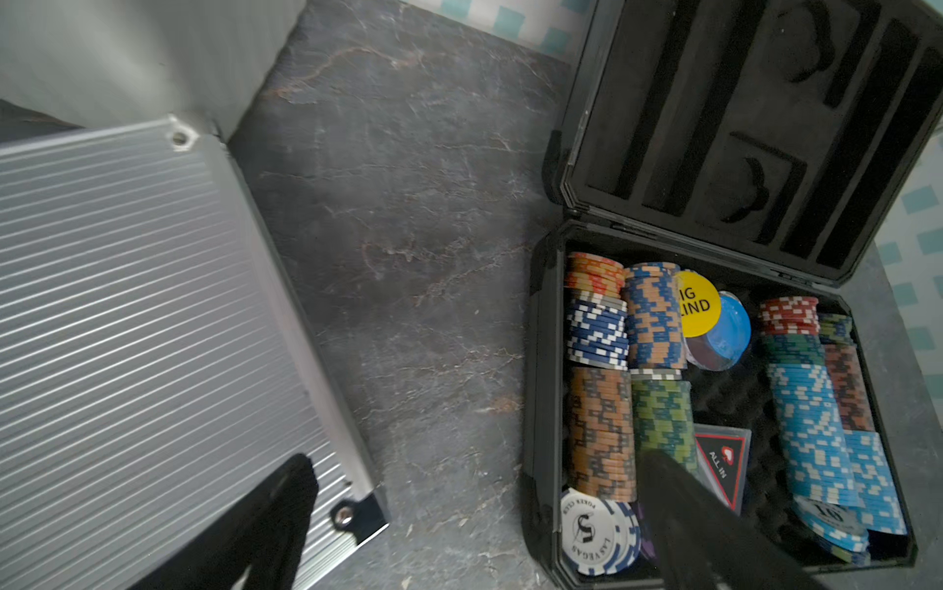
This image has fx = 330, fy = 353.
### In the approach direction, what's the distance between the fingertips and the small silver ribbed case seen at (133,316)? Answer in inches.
2.0 in

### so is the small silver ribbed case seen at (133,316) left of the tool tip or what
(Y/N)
Y

